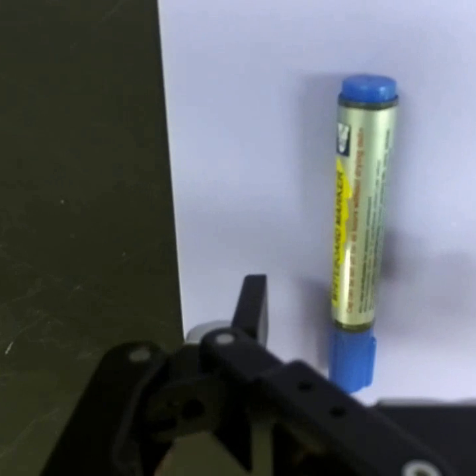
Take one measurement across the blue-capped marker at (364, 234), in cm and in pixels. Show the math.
Actual span ≈ 1.9 cm
Edges: (334, 232), (383, 236)
Span in the image = √((383 − 334)² + (236 − 232)²) = 49 px
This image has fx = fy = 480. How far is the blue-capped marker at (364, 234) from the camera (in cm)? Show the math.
Distance = focal length × actual span ÷ span in the image = 480 × 1.9 ÷ 49 = 18.6 cm
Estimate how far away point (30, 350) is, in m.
0.219
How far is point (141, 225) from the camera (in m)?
0.188
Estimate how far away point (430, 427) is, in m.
0.090
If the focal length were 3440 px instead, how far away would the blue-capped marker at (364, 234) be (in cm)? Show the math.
Distance = focal length × actual span ÷ span in the image = 3440 × 1.9 ÷ 49 = 133.4 cm
